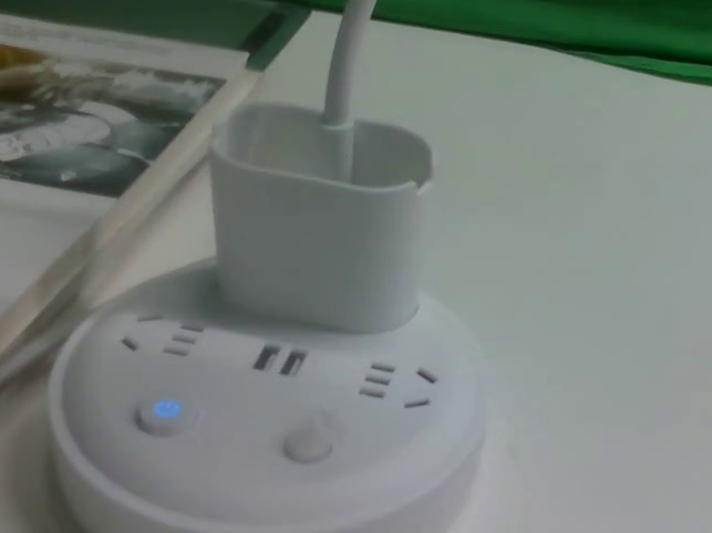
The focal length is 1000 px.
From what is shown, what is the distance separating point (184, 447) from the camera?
28.6cm

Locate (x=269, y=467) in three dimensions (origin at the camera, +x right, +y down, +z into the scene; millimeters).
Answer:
(-23, 55, 281)

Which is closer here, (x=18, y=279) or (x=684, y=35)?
(x=18, y=279)

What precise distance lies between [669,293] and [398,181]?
0.478 ft

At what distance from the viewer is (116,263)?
1.323 feet

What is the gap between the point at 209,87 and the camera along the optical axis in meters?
0.473

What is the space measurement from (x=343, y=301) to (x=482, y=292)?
86 mm

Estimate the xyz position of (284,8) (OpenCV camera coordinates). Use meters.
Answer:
(-0.040, -0.145, 0.573)

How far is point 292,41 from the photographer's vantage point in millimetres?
564

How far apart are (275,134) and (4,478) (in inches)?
5.19

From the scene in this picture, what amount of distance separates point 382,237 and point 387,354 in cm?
3.8

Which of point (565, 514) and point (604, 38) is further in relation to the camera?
point (604, 38)

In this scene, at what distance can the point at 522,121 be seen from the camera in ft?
1.717

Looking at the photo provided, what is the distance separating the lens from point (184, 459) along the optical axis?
283mm

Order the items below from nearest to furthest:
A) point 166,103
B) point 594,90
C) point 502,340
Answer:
1. point 502,340
2. point 166,103
3. point 594,90

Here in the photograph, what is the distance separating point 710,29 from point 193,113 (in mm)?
329

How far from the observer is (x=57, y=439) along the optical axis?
294mm

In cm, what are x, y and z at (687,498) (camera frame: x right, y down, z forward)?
(10.7, 7.6, 31.7)

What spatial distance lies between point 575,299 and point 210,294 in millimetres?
146

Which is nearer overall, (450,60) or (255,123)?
(255,123)

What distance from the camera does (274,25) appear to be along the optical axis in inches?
21.72

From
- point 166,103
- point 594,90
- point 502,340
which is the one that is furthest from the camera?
point 594,90

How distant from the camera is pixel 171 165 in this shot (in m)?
0.426
